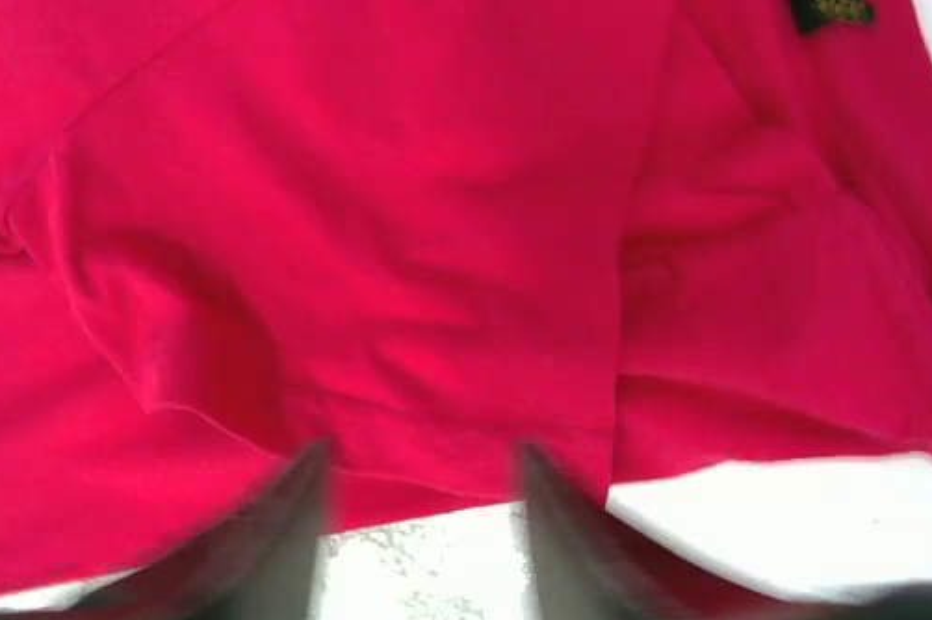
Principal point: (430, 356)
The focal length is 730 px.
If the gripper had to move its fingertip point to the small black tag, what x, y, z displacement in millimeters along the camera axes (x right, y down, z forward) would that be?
(90, -100, 11)
